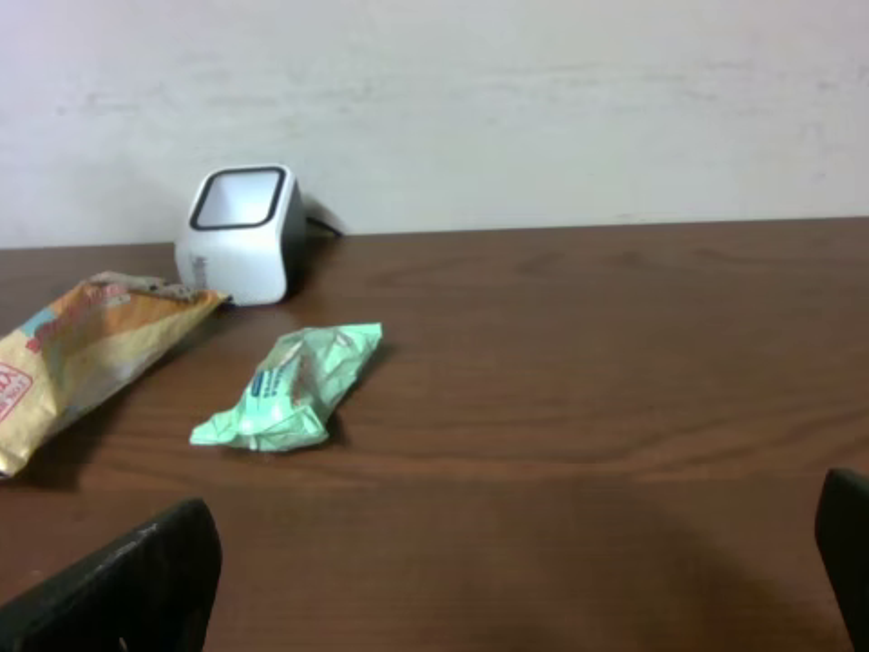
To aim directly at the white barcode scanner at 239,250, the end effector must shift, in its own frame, down.
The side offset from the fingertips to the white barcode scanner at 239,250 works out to 21.3 centimeters left.
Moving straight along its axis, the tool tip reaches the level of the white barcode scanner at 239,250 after 37.8 centimeters.
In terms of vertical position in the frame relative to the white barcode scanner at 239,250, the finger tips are further down.
